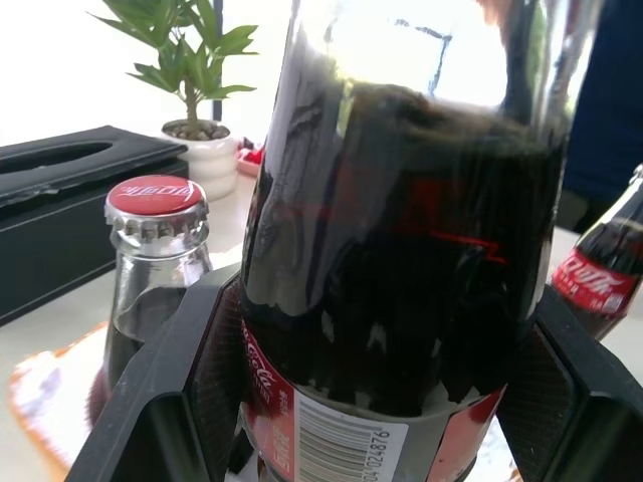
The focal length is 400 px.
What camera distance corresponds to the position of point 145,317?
141mm

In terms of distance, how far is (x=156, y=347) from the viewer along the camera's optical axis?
0.064 meters

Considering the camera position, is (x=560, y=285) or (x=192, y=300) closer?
(x=192, y=300)

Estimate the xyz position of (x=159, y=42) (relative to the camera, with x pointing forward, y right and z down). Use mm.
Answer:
(469, -195, -240)

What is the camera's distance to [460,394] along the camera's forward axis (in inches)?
2.39

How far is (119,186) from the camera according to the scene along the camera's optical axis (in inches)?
5.21

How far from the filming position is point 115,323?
145 millimetres

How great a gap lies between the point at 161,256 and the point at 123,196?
0.023 meters

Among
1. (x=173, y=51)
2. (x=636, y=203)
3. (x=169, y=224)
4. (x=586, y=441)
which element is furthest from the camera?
(x=173, y=51)

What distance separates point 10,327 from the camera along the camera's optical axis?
30.7cm

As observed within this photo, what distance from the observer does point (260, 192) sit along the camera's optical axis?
0.209 feet

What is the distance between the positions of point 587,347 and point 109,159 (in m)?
0.409

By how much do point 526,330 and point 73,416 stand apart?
162mm

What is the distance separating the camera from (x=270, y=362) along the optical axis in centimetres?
6.4

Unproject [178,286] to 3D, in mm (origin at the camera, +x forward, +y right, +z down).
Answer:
(140, -51, 16)

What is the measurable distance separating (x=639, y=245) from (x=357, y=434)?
0.980 ft

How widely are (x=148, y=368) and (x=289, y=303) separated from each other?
0.024 metres

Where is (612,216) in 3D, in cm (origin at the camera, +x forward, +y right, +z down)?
(27.3, 20.3, -1.8)

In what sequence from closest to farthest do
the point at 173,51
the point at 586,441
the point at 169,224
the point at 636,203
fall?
1. the point at 586,441
2. the point at 169,224
3. the point at 636,203
4. the point at 173,51

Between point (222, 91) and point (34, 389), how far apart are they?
454mm

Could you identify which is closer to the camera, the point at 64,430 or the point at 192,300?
the point at 192,300

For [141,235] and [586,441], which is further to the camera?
[141,235]

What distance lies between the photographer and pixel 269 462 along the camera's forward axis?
0.258 feet
